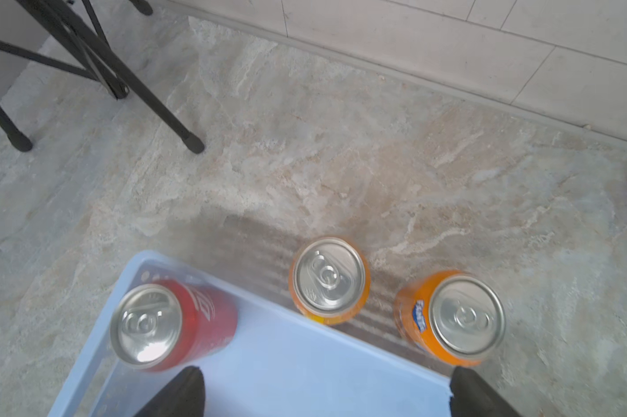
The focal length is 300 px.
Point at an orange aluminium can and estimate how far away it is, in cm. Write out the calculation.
Position in the image: (447, 310)
Opposite edges: (428, 352), (473, 277)
Apparent size = √((473 - 428)² + (352 - 277)²) = 87 px
Real size ≈ 6.1 cm
Depth = focal length · real size / apparent size = 300 · 6.1 / 87 = 21.0 cm
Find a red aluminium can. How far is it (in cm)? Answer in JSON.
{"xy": [174, 321], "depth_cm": 22.5}
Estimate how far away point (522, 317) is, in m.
0.316
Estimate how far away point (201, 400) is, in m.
0.091
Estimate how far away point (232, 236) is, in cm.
36.2
